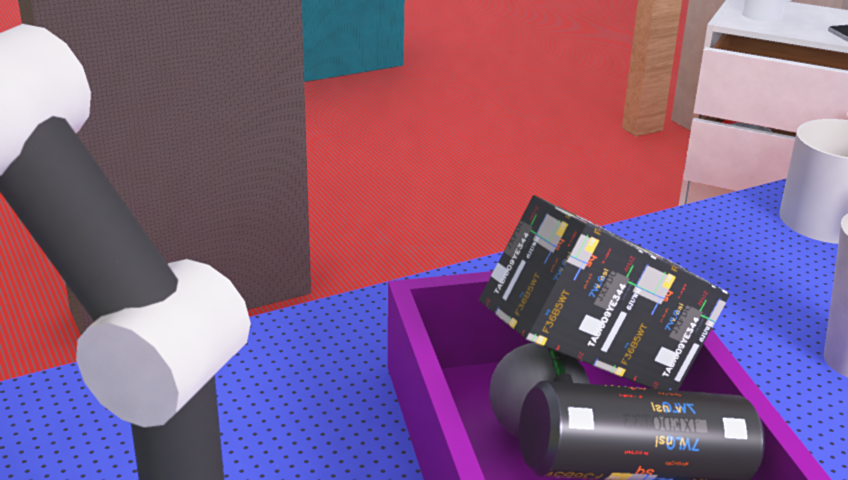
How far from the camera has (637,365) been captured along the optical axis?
668 mm

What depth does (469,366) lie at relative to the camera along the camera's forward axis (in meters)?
0.792

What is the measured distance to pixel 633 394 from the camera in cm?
60.6

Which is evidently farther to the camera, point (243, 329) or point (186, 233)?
point (186, 233)

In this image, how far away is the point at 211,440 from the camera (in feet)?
1.626

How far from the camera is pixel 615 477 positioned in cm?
60.1

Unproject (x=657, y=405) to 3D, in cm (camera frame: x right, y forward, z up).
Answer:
(13.1, 60.3, -9.3)

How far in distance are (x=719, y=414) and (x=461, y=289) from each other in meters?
0.213

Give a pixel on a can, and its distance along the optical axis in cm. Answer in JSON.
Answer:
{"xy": [638, 433], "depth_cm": 59.1}

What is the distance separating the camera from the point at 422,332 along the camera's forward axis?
2.304 feet

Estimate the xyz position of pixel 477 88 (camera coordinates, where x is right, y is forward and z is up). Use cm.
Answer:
(17.5, 351.4, 49.6)

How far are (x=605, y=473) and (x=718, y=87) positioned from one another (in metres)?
1.432

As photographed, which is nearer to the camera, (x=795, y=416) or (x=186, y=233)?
(x=795, y=416)

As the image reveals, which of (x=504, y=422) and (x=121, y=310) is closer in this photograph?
(x=121, y=310)

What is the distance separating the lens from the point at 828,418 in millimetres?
754

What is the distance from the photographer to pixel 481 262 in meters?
0.927

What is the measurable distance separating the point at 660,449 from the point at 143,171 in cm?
165.2

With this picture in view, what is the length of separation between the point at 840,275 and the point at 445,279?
0.284 metres
